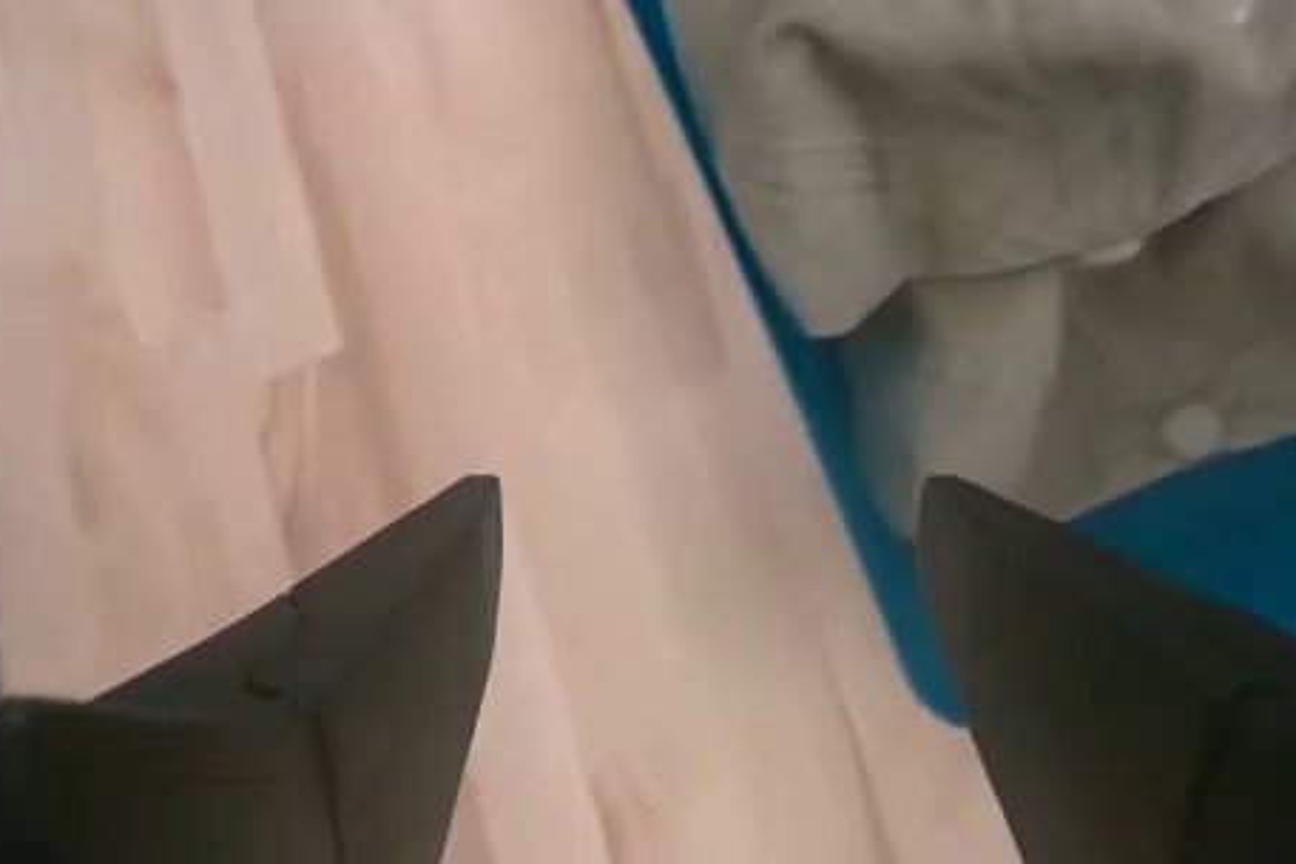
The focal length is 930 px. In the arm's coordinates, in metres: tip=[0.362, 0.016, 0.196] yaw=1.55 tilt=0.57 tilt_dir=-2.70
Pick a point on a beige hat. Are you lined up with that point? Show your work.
Beige hat: at (1098, 152)
Going straight down, the gripper lands at: (834, 500)
Error right in the image ≈ 0.068 m
Error up in the image ≈ 0.081 m
Image right, in the arm's axes = (cos(yaw), sin(yaw)) = (cos(1.55), sin(1.55)) = (0.021, 1.000)
Image up, in the arm's axes = (-sin(yaw), cos(yaw)) = (-1.000, 0.021)
Move = error right * image right + error up * image up = 0.068 * (0.021, 1.000) + 0.081 * (-1.000, 0.021) = (-0.080, 0.070) m
New position = tip + move = (0.362, 0.016) + (-0.080, 0.070) = (0.282, 0.086) m
Distance to move = sqrt((-0.080)^2 + 0.070^2) = 0.106 m
Lined up (within 0.02 m)? 0.106 >= 0.02, so no
